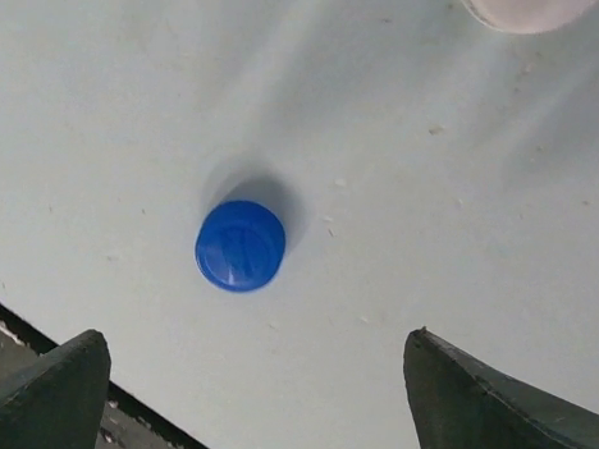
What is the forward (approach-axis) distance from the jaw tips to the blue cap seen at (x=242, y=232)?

4.7 cm

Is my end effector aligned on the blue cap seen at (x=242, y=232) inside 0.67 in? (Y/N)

Y

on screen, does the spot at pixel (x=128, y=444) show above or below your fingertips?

below

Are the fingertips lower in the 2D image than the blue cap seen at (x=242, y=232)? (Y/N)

Y

